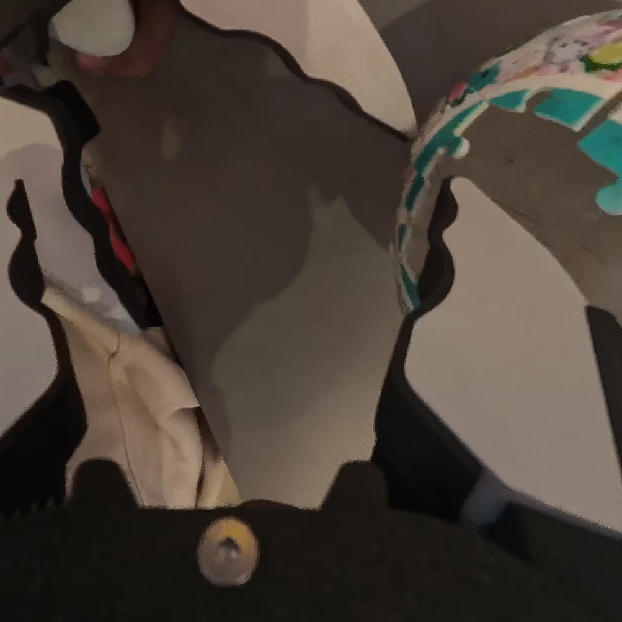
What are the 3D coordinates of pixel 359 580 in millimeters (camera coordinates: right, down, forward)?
(4, 24, 55)

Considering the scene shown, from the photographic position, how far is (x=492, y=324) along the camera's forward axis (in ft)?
0.29

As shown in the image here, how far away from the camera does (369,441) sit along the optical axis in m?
0.32

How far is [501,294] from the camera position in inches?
3.66

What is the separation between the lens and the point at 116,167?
10.66 inches

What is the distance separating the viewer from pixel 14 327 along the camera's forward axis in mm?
74

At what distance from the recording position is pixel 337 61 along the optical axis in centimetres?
12.6

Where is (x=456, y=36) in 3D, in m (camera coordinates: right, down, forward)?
(0.060, -0.116, 0.199)

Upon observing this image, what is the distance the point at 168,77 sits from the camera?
9.26 inches

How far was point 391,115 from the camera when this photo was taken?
0.14 meters

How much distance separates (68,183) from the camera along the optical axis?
0.434ft

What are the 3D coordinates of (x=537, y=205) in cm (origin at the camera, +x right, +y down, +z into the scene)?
(4.8, -2.5, 11.5)

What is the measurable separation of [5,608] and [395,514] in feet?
0.13
